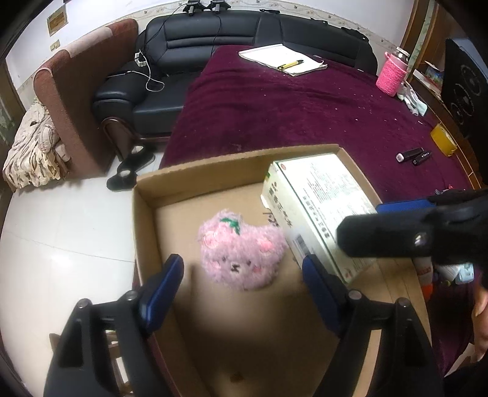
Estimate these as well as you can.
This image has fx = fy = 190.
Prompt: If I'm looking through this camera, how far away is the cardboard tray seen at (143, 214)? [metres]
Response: Looks like 0.129 m.

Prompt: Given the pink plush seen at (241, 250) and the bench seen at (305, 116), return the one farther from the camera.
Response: The bench is more distant.

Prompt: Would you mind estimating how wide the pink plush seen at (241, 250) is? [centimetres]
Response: Somewhere near 5.7 cm.

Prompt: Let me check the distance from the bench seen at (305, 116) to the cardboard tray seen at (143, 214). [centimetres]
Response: Just about 25.8 cm.

